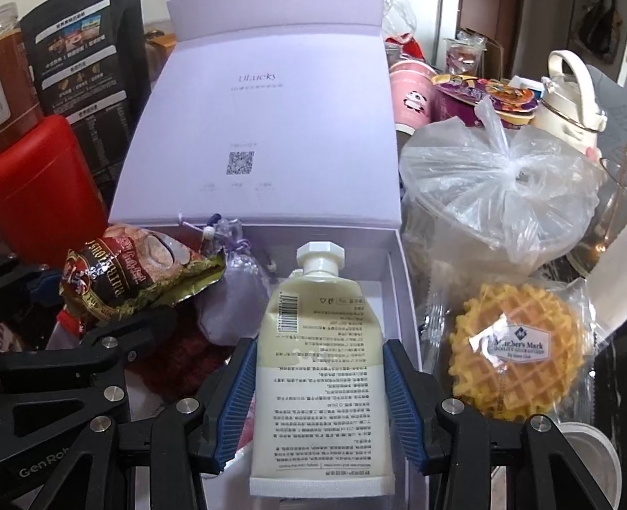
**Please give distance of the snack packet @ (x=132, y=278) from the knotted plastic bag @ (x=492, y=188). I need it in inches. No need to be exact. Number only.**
8

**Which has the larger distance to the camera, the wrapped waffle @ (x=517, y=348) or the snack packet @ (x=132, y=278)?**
wrapped waffle

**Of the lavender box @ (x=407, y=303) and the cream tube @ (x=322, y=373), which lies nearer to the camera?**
cream tube

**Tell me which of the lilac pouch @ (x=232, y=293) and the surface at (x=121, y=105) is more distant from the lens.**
surface at (x=121, y=105)

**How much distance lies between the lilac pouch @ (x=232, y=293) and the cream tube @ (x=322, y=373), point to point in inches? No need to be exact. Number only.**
3

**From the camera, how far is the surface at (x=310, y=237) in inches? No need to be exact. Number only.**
8

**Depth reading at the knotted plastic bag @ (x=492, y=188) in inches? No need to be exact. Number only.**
6

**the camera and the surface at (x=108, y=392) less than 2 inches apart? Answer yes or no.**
No.

